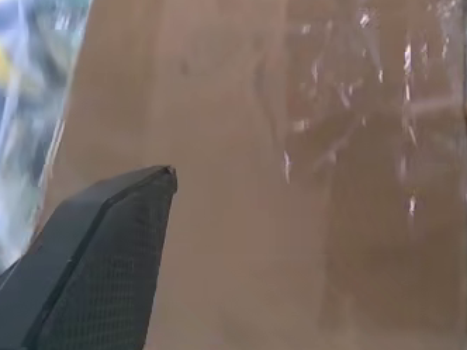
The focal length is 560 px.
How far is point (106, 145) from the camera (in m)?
0.173
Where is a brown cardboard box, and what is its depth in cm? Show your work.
Location: (274, 44)
Endpoints: (71, 102), (463, 93)
Size in pixels = √((463 − 71)² + (102 − 93)²) = 392 px
Real size ≈ 12.4 cm
Distance = focal length × real size / size in pixels = 560 × 12.4 / 392 = 17.7 cm
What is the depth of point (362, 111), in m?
0.159
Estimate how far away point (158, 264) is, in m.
0.095
